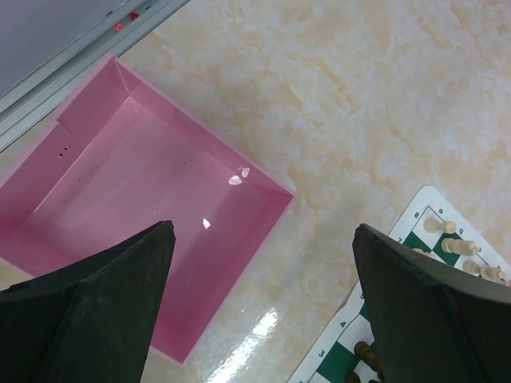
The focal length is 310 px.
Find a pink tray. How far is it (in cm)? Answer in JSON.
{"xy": [123, 163], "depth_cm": 27.4}
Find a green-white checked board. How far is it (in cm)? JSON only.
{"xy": [330, 358], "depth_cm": 32.1}
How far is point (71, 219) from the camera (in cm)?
26.2
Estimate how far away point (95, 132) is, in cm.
26.3
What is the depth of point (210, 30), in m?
0.302
